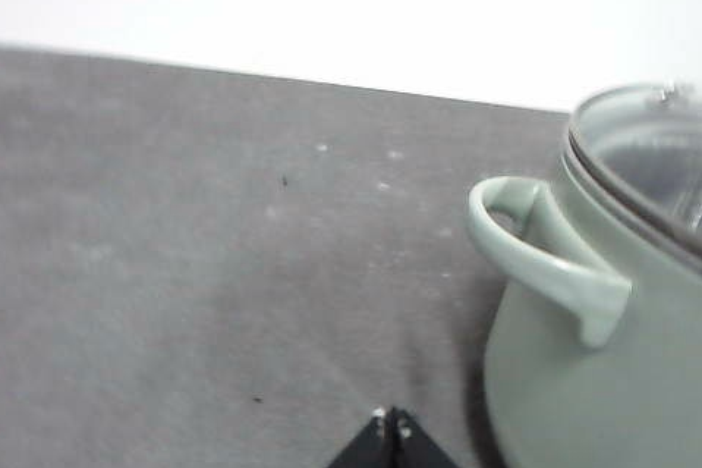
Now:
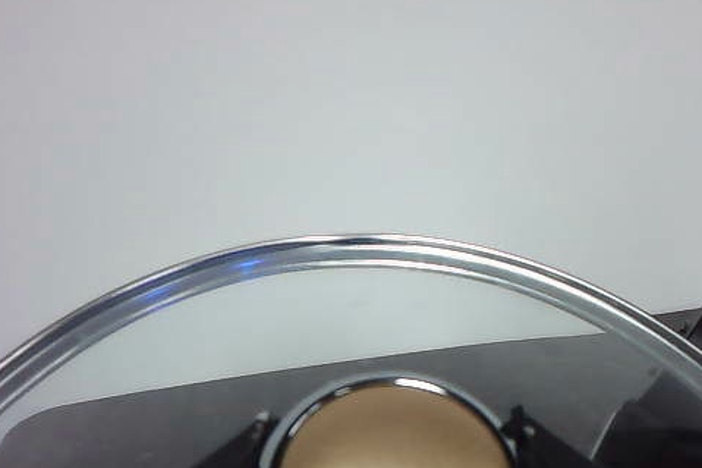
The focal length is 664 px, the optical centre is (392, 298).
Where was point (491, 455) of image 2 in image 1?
moved
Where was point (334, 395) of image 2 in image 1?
moved
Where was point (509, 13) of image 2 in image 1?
out of view
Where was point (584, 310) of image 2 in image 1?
moved
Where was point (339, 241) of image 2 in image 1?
moved
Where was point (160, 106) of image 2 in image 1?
out of view
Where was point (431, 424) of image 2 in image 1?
moved
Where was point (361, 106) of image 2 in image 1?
out of view
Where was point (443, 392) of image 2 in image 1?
moved
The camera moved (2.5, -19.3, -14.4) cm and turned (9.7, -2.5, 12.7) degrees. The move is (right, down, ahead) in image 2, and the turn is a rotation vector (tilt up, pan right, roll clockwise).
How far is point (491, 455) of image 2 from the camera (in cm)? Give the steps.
Same point in image 1: it moved, so can't triangulate
Depth ≈ 10.3 cm
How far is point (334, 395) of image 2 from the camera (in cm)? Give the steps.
Same point in image 1: it moved, so can't triangulate
Depth ≈ 11.0 cm
